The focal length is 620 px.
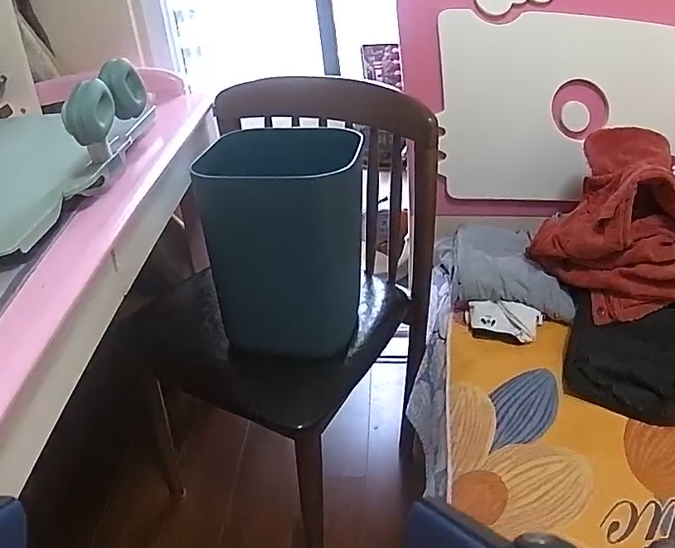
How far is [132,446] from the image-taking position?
1339 mm

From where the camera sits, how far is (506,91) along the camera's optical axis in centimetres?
108.4

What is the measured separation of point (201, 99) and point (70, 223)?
1.676 ft

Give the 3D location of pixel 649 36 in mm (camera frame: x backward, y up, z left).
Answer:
(-1008, 465, -608)

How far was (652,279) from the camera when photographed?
2.917ft

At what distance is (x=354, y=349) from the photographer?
0.926 m

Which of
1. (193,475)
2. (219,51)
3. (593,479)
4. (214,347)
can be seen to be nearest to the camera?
(593,479)

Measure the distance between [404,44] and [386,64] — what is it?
1.900 metres

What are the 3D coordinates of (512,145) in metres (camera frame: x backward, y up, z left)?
(-1.125, 0.248, -0.337)

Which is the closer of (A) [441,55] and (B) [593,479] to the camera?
(B) [593,479]

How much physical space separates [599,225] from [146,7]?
0.980m

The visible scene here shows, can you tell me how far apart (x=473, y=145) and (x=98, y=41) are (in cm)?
79.3

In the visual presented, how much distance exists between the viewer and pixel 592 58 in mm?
1040

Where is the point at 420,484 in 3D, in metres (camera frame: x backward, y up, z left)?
(-1.249, -0.438, -0.185)

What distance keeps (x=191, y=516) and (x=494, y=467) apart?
699 millimetres

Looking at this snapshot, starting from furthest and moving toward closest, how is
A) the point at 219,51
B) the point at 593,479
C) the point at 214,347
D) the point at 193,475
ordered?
the point at 219,51 → the point at 193,475 → the point at 214,347 → the point at 593,479

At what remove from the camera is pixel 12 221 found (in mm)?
644

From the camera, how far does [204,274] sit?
1.135 metres

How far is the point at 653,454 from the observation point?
0.769 metres

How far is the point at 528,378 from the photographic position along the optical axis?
35.61 inches

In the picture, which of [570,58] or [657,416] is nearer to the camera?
[657,416]

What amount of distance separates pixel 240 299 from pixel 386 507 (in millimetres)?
605

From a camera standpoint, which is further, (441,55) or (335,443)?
(335,443)
